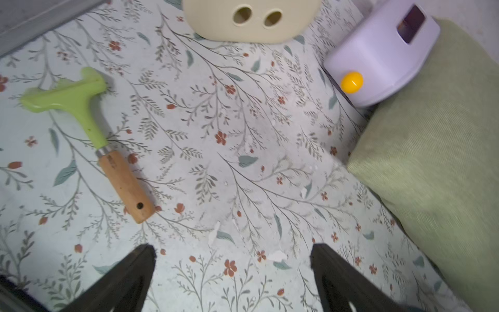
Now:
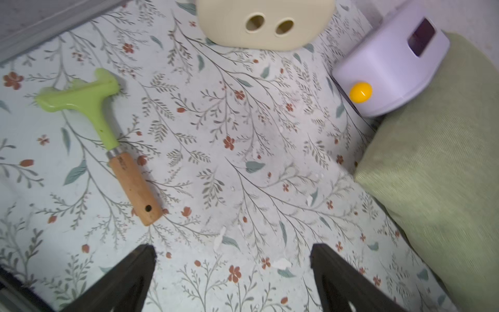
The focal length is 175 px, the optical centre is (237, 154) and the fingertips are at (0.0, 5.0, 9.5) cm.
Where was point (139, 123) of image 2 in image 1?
[129, 121]
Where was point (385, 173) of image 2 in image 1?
[376, 161]
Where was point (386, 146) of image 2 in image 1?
[377, 135]
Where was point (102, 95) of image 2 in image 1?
[88, 94]
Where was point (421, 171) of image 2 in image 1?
[412, 158]
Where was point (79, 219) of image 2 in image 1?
[71, 219]
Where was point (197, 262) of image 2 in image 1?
[192, 257]
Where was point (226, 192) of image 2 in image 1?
[219, 187]
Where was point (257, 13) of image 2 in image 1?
[244, 5]
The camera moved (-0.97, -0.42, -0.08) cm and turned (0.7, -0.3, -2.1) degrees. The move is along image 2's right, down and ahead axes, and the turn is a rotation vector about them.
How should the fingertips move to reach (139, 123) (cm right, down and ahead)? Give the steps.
In image 1: (129, 121)
Lens distortion: small
Corrected for the turn = (129, 121) rotated by (-0.7, 0.3, 2.1) degrees = (132, 119)
Disparity in x = 132 - 139 = -7 px, too small to triangulate
Estimated depth ≈ 21.9 cm
Right of the camera ≈ -12.2 cm
Down from the camera ≈ -3.7 cm
From the fingertips = (right, down, depth) - fingertips = (-12.2, -3.7, 21.9) - (0.0, 5.0, 9.5) = (-12.2, -8.7, 12.4) cm
Would the fingertips close on that exact spot? no
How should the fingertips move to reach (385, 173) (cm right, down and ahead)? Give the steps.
In image 1: (376, 161)
Lens distortion: small
Corrected for the turn = (376, 161) rotated by (-0.7, 0.3, 2.1) degrees = (377, 168)
Disparity in x = 377 - 385 = -8 px, too small to triangulate
Estimated depth ≈ 21.3 cm
Right of the camera ≈ 18.1 cm
Down from the camera ≈ 2.1 cm
From the fingertips = (right, down, depth) - fingertips = (18.1, 2.1, 21.3) - (0.0, 5.0, 9.5) = (18.1, -2.9, 11.8) cm
Would the fingertips close on that exact spot? no
